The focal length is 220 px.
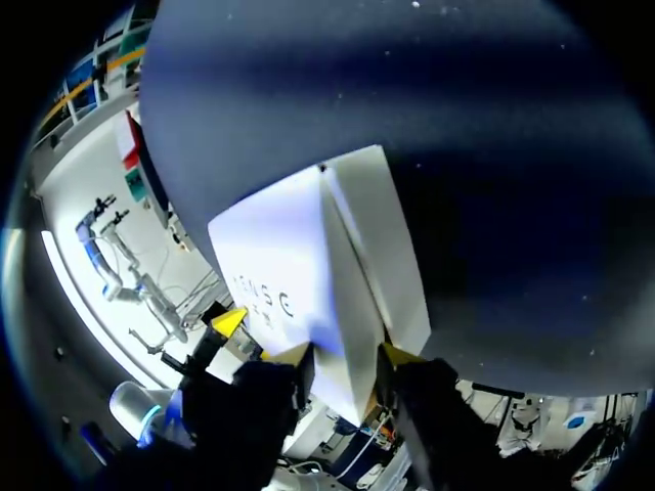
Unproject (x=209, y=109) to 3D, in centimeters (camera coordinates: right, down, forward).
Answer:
(-12.8, -14.6, 13.6)

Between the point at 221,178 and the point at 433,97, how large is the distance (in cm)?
22.3

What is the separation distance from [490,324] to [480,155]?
0.11 meters

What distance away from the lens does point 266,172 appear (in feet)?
0.49

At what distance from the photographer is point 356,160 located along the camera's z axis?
0.08 metres

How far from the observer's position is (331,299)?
0.288ft

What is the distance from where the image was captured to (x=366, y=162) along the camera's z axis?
0.275 feet

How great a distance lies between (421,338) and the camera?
0.14m

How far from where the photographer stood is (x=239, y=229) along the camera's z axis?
0.15 meters

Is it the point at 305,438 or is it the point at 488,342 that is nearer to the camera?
the point at 488,342

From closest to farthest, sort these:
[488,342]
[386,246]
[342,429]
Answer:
[386,246] < [488,342] < [342,429]

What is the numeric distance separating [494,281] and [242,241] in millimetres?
168

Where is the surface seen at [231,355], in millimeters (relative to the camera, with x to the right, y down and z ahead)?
(-1789, 1504, 2905)

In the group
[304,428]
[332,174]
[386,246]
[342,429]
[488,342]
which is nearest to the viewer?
[332,174]

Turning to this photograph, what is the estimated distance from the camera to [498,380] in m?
0.14

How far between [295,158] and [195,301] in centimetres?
211.9

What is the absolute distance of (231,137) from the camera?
145 mm

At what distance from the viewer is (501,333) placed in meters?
0.11

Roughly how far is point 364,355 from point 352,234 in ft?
0.20

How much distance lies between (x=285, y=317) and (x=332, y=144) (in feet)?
0.35

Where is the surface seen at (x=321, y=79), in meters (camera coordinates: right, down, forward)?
(-0.010, -0.091, 0.077)

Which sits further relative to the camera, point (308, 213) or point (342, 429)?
point (342, 429)

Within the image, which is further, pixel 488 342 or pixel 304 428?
pixel 304 428
